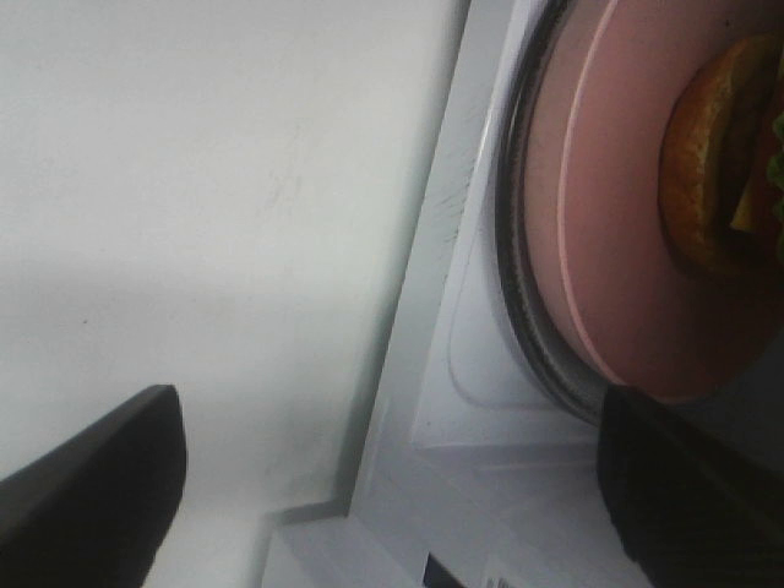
<question>To point the jaws dead-on at the burger near 722,172, how much should they move horizontally and vertically in the gripper's own frame, in cm? Positive means right and down.</question>
<answer>14.5, -1.7</answer>
<question>Could you estimate how far the burger near 722,172 is from the camera, in cm?</question>
<answer>26.5</answer>
